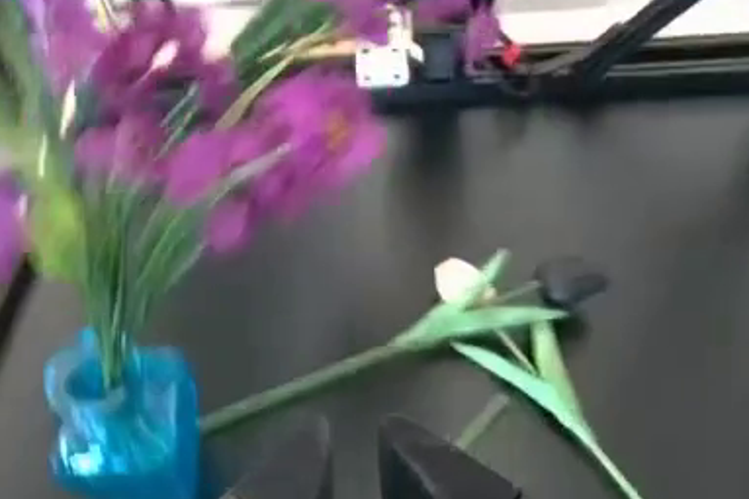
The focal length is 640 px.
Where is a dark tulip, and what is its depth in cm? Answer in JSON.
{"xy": [573, 282], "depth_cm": 42.8}
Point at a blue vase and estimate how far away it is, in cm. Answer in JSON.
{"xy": [126, 447], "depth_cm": 30.7}
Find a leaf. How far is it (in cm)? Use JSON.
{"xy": [548, 359], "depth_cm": 41.8}
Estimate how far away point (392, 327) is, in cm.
45.8
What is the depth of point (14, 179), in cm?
21.9
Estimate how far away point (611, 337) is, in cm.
43.7
